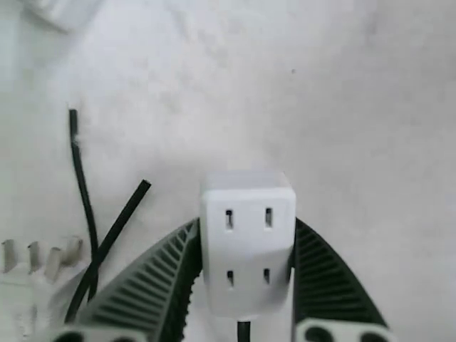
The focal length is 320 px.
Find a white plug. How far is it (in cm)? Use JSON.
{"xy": [247, 206], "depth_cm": 10.6}
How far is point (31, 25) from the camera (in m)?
0.160
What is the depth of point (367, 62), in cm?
15.2
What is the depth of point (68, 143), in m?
0.162
